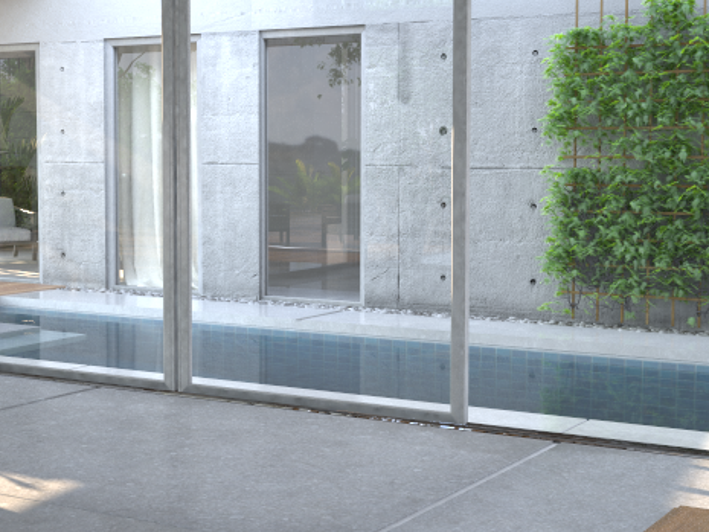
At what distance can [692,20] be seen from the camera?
10134mm

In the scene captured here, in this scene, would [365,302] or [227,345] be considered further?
[227,345]

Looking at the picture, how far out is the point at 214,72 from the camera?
757 centimetres

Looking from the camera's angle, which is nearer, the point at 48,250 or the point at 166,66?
the point at 166,66

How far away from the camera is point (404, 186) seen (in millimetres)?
7030

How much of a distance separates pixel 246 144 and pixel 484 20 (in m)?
4.28

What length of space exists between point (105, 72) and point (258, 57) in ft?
3.56

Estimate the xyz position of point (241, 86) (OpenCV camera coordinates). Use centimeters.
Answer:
(-63, -100, 749)

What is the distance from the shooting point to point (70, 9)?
8053 mm

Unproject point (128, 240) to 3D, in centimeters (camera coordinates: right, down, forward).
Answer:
(-134, -15, 796)

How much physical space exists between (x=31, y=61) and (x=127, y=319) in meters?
1.72

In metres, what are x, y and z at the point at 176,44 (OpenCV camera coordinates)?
(-1.02, -1.27, 7.68)

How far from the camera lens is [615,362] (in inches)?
373

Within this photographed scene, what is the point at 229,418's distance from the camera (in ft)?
23.3

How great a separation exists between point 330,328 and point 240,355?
0.62 metres

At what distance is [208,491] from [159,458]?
67cm

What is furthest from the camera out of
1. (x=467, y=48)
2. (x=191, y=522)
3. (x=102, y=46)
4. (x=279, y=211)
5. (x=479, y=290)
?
(x=479, y=290)

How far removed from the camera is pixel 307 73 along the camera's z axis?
7.27m

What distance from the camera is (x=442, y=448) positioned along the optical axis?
21.1 ft

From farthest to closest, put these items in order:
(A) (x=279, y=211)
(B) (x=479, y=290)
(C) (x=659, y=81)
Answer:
(B) (x=479, y=290), (C) (x=659, y=81), (A) (x=279, y=211)

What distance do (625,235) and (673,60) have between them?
1.38 metres

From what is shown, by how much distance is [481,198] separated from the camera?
11328mm

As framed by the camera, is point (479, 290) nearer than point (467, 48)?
No
